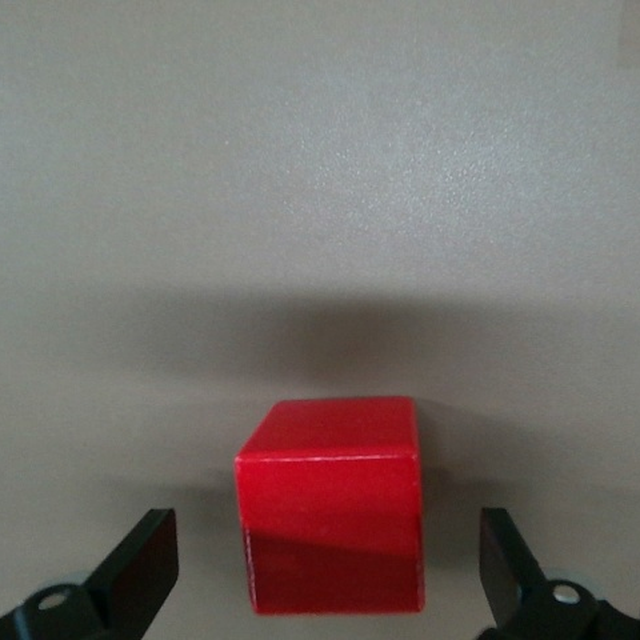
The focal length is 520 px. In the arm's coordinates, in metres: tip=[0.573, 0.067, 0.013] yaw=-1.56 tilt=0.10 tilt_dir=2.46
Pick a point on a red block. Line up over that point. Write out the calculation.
Red block: pixel (328, 467)
Where the gripper would land: (329, 521)
Error right in the picture: about 0.003 m
Error up in the picture: about 0.029 m
Picture right, in the arm's axes = (cos(yaw), sin(yaw)) = (cos(-1.56), sin(-1.56)) = (0.011, -1.000)
Picture up, in the arm's axes = (-sin(yaw), cos(yaw)) = (1.000, 0.011)
Move = error right * picture right + error up * picture up = 0.003 * (0.011, -1.000) + 0.029 * (1.000, 0.011) = (0.029, -0.003) m
New position = tip + move = (0.573, 0.067) + (0.029, -0.003) = (0.602, 0.064) m
Distance to move = sqrt(0.029^2 + (-0.003)^2) = 0.029 m
Lined up to begin with (within 0.02 m)? 0.029 >= 0.02, so no
